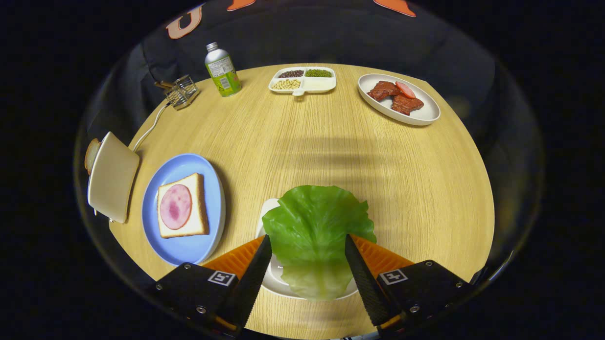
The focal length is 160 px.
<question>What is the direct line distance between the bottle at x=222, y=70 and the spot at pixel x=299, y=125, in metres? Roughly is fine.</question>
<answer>0.26m</answer>
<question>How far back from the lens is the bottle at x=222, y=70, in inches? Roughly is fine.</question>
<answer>11in</answer>
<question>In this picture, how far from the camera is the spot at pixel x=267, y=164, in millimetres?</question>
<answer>239mm</answer>
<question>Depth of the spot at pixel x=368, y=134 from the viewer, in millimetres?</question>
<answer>246mm</answer>
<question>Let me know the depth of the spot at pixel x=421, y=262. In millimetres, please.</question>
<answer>62mm</answer>
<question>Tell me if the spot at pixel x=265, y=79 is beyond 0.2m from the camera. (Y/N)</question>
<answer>Y</answer>
